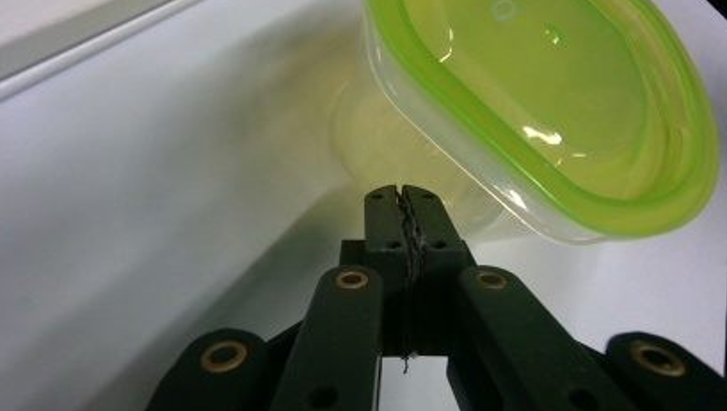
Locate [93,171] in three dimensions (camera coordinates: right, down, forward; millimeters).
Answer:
(-70, -9, 99)

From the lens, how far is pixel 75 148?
3.91 inches

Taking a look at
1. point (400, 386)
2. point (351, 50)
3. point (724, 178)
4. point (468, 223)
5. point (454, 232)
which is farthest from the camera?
point (724, 178)

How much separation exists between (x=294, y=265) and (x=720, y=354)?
0.608ft

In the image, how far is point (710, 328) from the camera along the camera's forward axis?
0.548ft

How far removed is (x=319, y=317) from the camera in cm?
6.2

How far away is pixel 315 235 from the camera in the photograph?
0.115m

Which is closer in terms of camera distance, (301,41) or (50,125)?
(50,125)

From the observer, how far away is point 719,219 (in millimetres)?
205

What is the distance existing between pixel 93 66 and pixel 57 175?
35mm

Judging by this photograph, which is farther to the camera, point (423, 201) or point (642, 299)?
point (642, 299)

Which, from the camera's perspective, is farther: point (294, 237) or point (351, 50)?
point (351, 50)

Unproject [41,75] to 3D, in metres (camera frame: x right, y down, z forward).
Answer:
(-0.085, -0.034, 0.102)

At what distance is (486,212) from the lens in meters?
0.136

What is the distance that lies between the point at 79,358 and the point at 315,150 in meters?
0.082

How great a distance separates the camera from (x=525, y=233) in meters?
0.147

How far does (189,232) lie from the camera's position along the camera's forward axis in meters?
0.102

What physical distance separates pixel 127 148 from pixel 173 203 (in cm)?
2.0

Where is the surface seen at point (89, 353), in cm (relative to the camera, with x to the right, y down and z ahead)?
(-6.1, 3.3, 8.4)

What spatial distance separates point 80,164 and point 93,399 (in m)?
0.057

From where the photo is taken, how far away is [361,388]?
1.92 inches

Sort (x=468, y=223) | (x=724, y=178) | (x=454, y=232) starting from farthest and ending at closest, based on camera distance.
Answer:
(x=724, y=178)
(x=468, y=223)
(x=454, y=232)

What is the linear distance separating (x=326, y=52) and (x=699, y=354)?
0.636 feet
